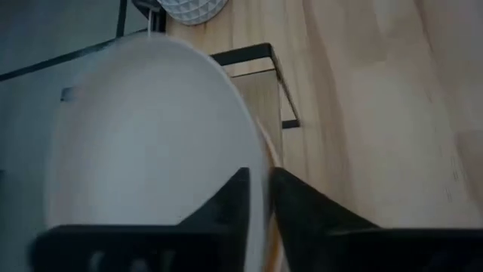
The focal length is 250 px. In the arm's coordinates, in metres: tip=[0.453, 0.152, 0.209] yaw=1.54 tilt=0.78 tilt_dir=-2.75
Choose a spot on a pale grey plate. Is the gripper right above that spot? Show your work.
Pale grey plate: at (143, 136)
Spot straight below the gripper: (317, 209)
Gap right in the image ~ -0.081 m
Gap up in the image ~ 0.035 m
Image right, in the arm's axes = (cos(yaw), sin(yaw)) = (cos(1.54), sin(1.54)) = (0.031, 1.000)
Image up, in the arm's axes = (-sin(yaw), cos(yaw)) = (-1.000, 0.031)
Move = gap right * image right + gap up * image up = -0.081 * (0.031, 1.000) + 0.035 * (-1.000, 0.031) = (-0.038, -0.080) m
Target = tip + move = (0.453, 0.152) + (-0.038, -0.080) = (0.415, 0.072) m
Distance to move = sqrt((-0.038)**2 + (-0.080)**2) = 0.089 m
Lined up (within 0.02 m)? 0.089 >= 0.02, so no
